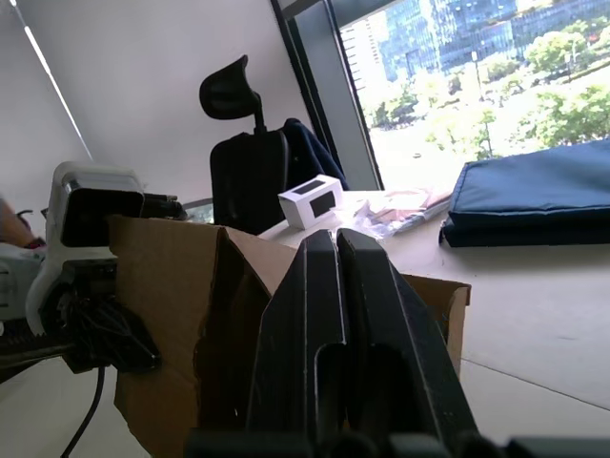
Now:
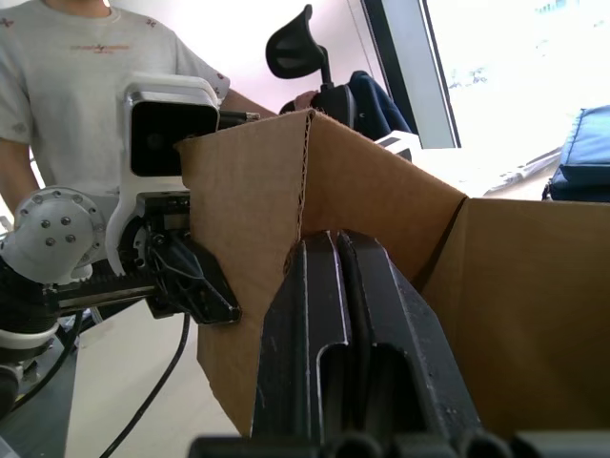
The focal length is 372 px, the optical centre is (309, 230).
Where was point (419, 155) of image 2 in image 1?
[341, 197]
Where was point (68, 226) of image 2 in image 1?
out of view
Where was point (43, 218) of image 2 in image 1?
out of view
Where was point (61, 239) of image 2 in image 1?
out of view
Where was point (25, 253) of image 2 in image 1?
out of view
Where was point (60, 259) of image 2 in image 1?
out of view
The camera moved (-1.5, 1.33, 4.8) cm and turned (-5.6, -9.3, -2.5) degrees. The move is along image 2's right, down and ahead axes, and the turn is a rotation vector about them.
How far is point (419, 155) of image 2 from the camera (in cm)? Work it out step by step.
In image 1: (341, 197)
Lens distortion: small
With the camera's turn undone = (341, 197) rotated by (5.6, 9.3, 2.5) degrees = (406, 161)
Shift in x = 406 - 419 = -13 px
Pixels from centre = 406 - 309 = 97 px
Depth = (focal length · move right - pixels from centre · move ahead) / shift = (372 · (-1.5) - 97 · 4.8) / (-13) = (-558 - 465.6) / (-13) = -1023.6 / (-13) = 78.7 cm
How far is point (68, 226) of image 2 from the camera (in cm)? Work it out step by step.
In image 1: out of view, so can't triangulate
Estimated depth ≈ 23.2 cm
